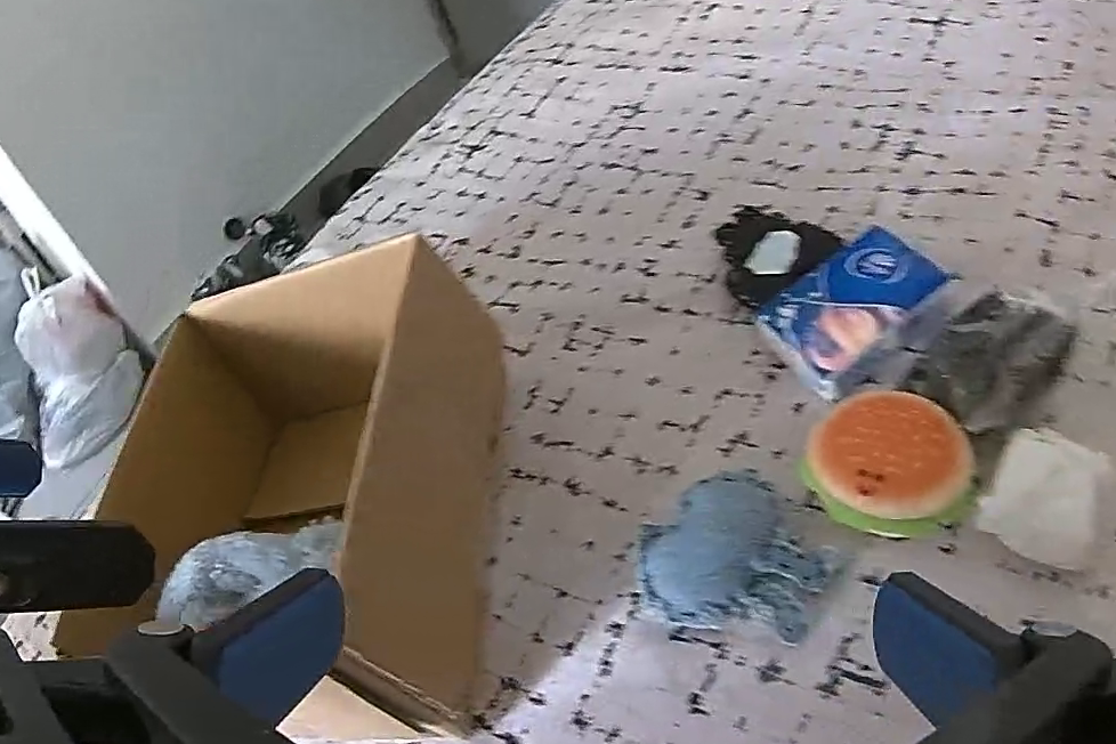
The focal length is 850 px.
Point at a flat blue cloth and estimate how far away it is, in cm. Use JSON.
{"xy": [730, 557], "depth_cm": 29.1}
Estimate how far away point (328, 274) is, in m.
0.38
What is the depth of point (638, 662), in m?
0.30
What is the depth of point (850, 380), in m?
0.33
